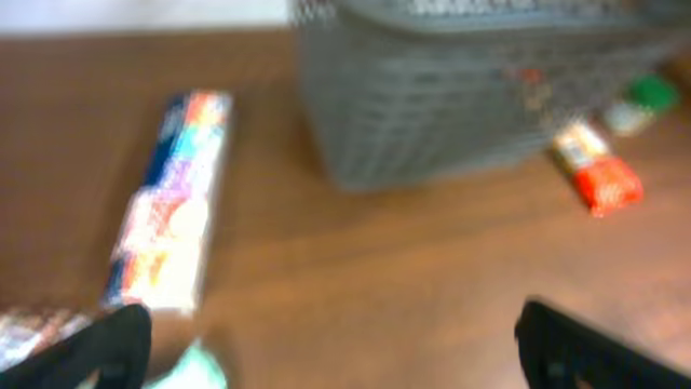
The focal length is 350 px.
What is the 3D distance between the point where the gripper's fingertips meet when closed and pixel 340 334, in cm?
30.1

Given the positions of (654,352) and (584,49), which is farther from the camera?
(654,352)

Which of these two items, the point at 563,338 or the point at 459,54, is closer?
the point at 563,338

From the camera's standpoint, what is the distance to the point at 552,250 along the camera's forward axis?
476 mm

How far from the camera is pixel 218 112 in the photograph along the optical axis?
43.5cm

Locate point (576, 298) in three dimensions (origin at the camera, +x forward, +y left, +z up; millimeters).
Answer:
(443, -293, -132)

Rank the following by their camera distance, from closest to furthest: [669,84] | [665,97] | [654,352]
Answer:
[654,352] < [665,97] < [669,84]

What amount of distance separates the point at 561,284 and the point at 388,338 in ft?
0.813

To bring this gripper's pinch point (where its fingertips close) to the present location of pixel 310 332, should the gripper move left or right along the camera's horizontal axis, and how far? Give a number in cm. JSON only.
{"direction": "left", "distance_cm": 3.7}

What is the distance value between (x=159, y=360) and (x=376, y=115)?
0.311 meters

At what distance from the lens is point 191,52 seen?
0.557 meters

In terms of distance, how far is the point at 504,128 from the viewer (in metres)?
0.408

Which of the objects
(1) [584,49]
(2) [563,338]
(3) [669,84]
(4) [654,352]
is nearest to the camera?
(2) [563,338]

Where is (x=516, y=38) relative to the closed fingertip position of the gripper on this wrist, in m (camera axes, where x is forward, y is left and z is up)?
(0.156, -0.124, 0.147)

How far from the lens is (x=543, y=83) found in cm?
33.3

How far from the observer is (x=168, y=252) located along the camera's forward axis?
33.4 cm

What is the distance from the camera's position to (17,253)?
1.188 ft

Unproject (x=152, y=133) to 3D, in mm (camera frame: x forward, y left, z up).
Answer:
(466, 259, 83)

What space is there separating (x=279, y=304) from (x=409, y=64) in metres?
0.274

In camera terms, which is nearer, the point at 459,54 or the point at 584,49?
the point at 459,54

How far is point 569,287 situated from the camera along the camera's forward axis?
1.476 ft

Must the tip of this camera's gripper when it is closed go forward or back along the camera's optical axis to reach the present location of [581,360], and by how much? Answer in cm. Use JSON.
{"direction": "back", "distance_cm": 2.3}

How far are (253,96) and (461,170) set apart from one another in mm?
328

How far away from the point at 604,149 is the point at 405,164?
1.189 feet

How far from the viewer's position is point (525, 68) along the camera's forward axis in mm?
298

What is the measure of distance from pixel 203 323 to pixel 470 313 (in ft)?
0.973

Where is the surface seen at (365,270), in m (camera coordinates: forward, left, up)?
(0.417, -0.023, -0.089)
